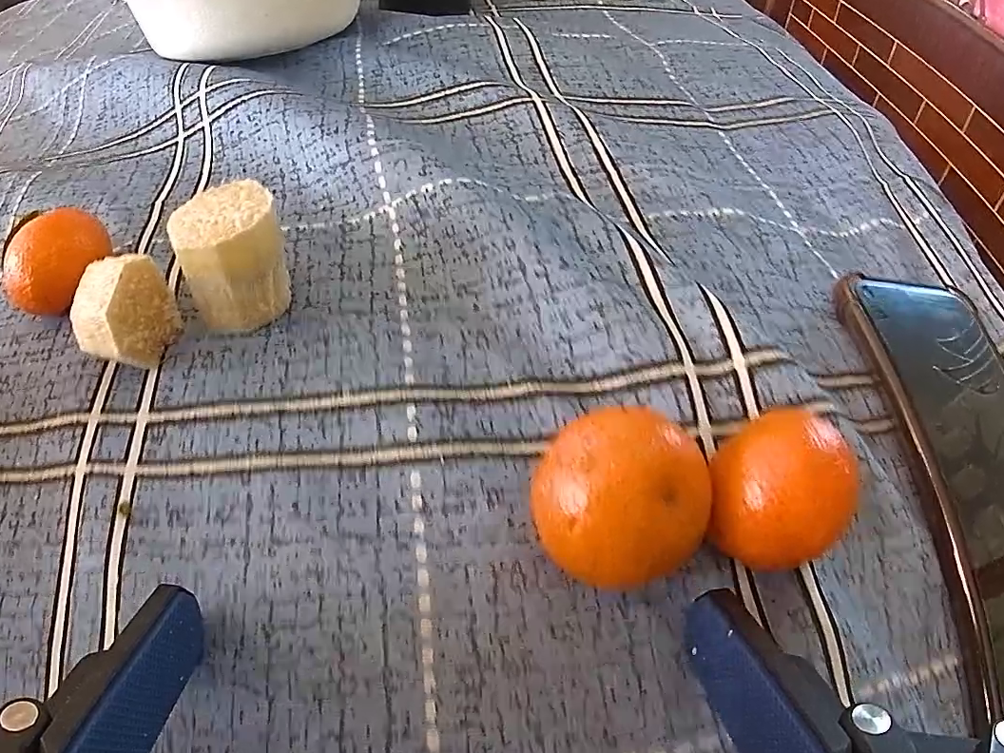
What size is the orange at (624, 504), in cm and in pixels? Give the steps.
True span: about 3.3 cm
Edges: (587, 414), (654, 577)
Apparent span = sqrt((654 - 587)^2 + (577 - 414)^2) = 176 px
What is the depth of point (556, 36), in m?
0.25
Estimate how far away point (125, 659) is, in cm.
7.9
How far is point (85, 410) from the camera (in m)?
0.14
